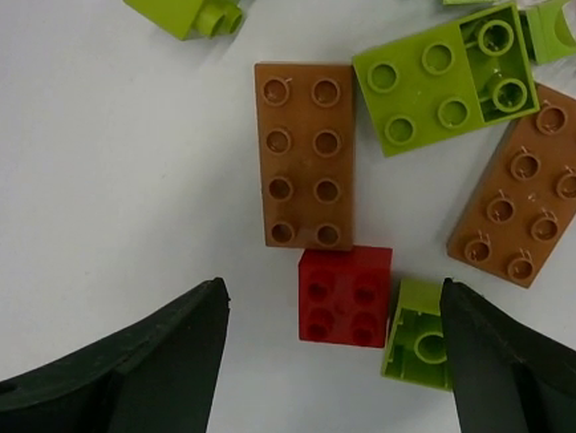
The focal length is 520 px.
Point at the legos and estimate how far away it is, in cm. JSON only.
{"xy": [308, 153], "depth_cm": 17.2}
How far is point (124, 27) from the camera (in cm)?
17.2
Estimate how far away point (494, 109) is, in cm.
15.5
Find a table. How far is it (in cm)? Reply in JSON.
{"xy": [73, 146], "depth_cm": 19.1}
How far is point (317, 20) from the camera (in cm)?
16.4
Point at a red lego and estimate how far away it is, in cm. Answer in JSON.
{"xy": [345, 295], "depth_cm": 18.1}
